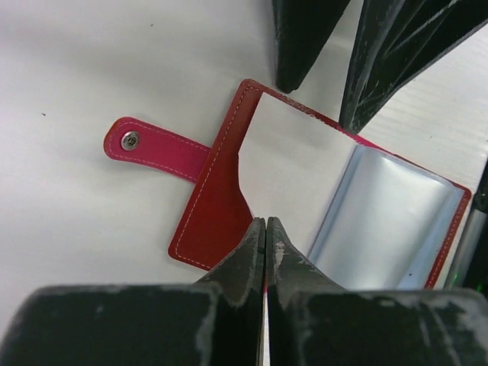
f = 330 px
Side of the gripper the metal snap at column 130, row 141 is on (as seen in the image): left
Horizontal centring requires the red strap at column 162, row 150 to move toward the right.
